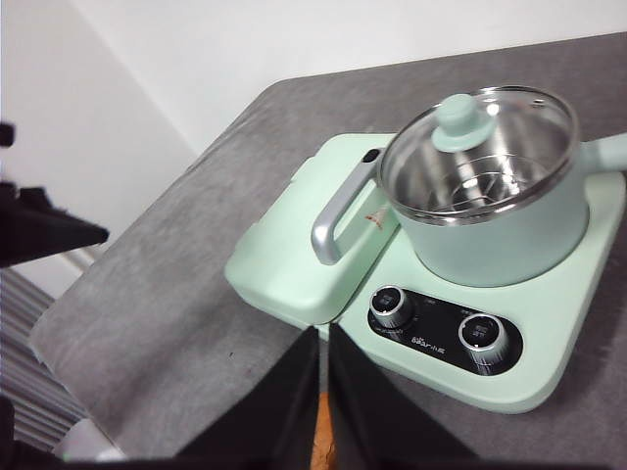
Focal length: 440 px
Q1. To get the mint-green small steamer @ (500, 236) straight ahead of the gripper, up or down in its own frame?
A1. down

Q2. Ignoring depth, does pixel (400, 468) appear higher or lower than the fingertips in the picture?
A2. lower

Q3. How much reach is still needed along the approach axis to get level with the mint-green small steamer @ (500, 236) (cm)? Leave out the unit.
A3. 20.1

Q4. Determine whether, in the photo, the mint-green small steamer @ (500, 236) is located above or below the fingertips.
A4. above

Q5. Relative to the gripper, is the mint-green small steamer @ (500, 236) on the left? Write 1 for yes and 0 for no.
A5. 0

